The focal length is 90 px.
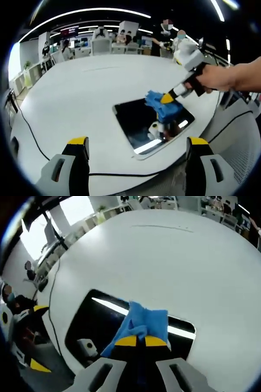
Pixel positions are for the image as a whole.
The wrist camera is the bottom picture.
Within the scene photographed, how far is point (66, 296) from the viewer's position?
9.10 inches

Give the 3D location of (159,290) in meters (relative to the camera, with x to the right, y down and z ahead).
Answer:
(0.053, -0.006, 0.164)

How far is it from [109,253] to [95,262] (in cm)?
5.6

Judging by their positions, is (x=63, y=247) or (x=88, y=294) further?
(x=63, y=247)

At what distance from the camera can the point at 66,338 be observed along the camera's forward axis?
159mm

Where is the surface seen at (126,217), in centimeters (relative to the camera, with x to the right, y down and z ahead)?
(-3.8, -58.7, 52.2)

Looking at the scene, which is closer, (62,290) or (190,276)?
(190,276)

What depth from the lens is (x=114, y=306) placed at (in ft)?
0.55

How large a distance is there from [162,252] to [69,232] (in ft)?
15.90

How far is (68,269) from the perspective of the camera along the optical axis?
1.041ft

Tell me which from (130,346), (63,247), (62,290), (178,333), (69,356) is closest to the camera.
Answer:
(130,346)

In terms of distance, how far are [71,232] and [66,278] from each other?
467.4 cm

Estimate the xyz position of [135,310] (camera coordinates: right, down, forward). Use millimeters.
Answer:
(7, 23, 121)

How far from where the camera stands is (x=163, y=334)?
0.340 ft

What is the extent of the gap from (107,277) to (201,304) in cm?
21.3

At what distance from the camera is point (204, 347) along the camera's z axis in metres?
0.09

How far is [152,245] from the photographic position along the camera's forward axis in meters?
0.24

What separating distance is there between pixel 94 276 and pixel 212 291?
287 mm

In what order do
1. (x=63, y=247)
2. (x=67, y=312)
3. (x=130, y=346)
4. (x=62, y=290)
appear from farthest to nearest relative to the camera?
(x=63, y=247), (x=62, y=290), (x=67, y=312), (x=130, y=346)

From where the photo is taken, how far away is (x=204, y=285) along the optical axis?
143 millimetres

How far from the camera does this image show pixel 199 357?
8.6 cm

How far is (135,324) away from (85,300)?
13.9cm

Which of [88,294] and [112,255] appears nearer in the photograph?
[88,294]
